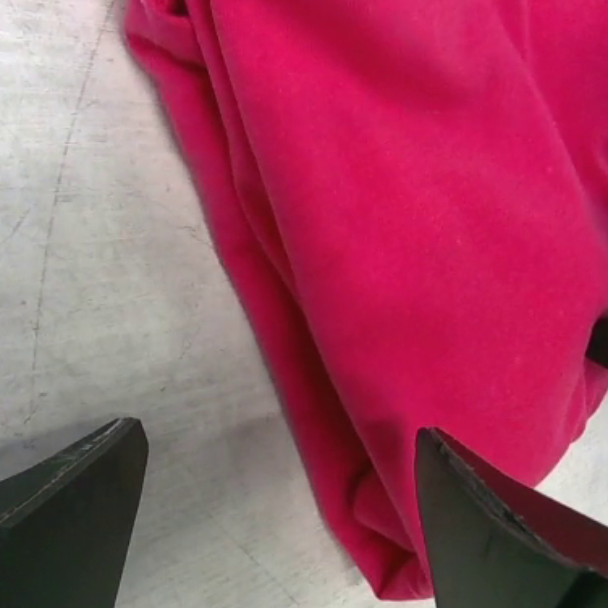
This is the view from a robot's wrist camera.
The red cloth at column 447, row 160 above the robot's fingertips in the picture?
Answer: Yes
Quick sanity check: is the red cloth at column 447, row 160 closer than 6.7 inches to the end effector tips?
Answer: Yes
